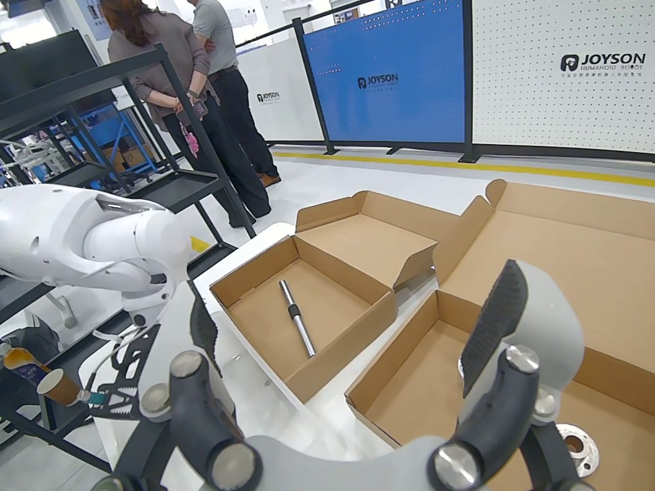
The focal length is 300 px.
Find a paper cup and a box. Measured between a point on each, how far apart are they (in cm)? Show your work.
Paper cup: pixel (58, 387), depth ~ 66.1 cm
Box: pixel (346, 308), depth ~ 53.9 cm
Offset across the image ~ 70.3 cm
Depth offset = 66.1 - 53.9 = 12.2 cm
Straight-line distance = sqrt(offset across the image**2 + depth offset**2) = sqrt(70.3**2 + 12.2**2) = 71.4 cm
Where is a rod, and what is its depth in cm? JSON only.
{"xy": [294, 310], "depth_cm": 54.4}
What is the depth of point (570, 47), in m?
1.475
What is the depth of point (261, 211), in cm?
205.0
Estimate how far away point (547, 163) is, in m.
1.882
